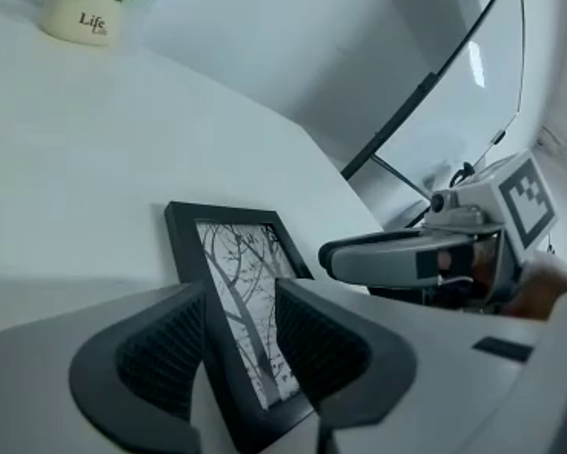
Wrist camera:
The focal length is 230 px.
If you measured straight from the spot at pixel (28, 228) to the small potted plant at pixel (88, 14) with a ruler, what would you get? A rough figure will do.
32 cm
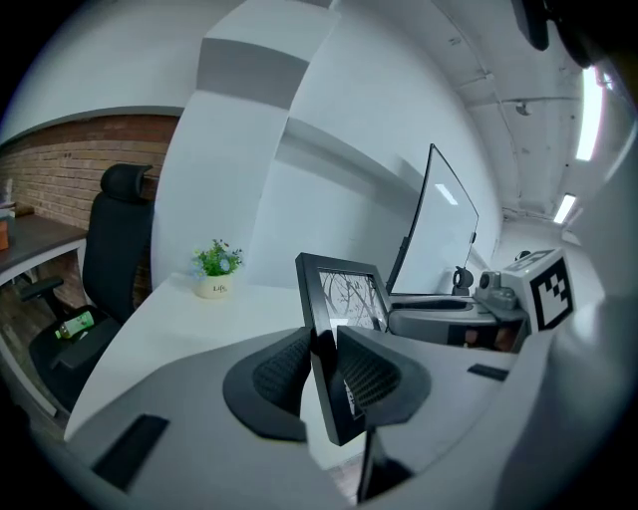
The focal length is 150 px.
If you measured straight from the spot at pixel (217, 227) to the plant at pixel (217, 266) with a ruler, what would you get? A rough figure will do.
18 cm
